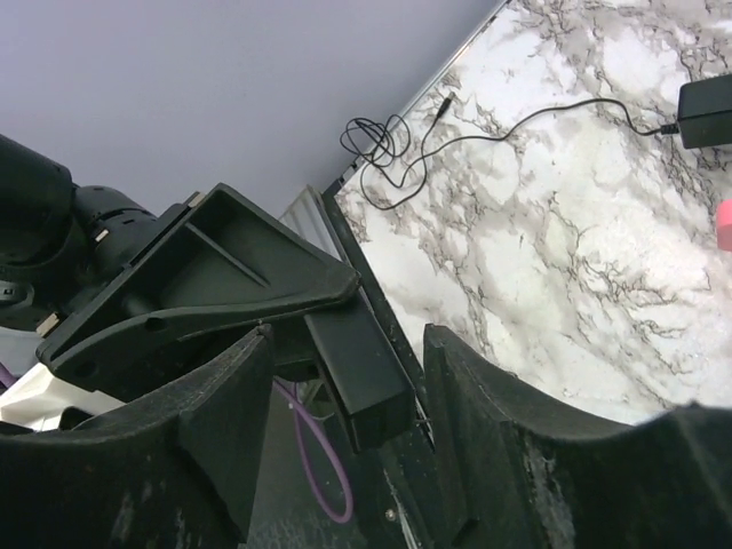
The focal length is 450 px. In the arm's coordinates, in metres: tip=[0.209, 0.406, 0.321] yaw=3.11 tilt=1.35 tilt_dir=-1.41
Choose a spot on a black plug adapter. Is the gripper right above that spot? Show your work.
Black plug adapter: at (705, 100)
Where the gripper would land: (372, 342)
Gap right in the picture ≈ 0.127 m
Gap up in the picture ≈ 0.193 m
Picture right, in the arm's axes = (cos(yaw), sin(yaw)) = (cos(3.11), sin(3.11)) = (-1.000, 0.032)
Picture up, in the arm's axes = (-sin(yaw), cos(yaw)) = (-0.032, -1.000)
Move = gap right × picture right + gap up × picture up = 0.127 × (-1.000, 0.032) + 0.193 × (-0.032, -1.000) = (-0.133, -0.189) m
New position = tip + move = (0.209, 0.406) + (-0.133, -0.189) = (0.076, 0.217) m
Length of the move = √((-0.133)² + (-0.189)²) = 0.231 m
Lined up (within 0.02 m)? 0.231 ≥ 0.02, so no
